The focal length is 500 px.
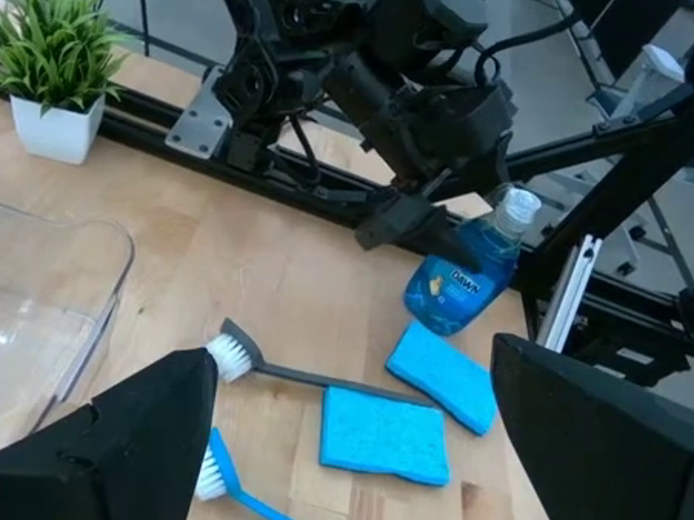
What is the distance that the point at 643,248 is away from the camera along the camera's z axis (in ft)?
8.381

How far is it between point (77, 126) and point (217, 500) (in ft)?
1.116

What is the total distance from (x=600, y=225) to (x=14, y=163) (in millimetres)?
576

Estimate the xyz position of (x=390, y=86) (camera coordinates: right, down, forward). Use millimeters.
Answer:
(32, -134, 392)

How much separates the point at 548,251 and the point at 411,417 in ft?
0.870

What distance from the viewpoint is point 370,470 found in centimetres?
37.5

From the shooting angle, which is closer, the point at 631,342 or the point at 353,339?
the point at 353,339

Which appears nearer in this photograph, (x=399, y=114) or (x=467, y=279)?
(x=399, y=114)

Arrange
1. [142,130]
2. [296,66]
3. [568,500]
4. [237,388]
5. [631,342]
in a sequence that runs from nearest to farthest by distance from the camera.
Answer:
[568,500]
[237,388]
[296,66]
[142,130]
[631,342]

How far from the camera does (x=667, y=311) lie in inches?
25.92

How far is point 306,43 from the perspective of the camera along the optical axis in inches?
15.83

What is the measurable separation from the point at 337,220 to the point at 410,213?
185 millimetres

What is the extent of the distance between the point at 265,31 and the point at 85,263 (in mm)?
250

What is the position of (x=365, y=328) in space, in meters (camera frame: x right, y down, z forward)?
(0.016, 0.065, 0.478)

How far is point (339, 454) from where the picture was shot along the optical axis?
1.213ft

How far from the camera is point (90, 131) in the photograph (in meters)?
0.448

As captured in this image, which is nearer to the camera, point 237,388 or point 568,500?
point 568,500

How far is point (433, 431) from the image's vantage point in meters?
0.414

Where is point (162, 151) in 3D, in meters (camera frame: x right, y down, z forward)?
(-0.197, -0.115, 0.515)

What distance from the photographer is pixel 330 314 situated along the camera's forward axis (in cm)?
47.3

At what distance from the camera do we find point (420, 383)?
443 mm

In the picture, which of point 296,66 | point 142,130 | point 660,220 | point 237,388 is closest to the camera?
point 237,388
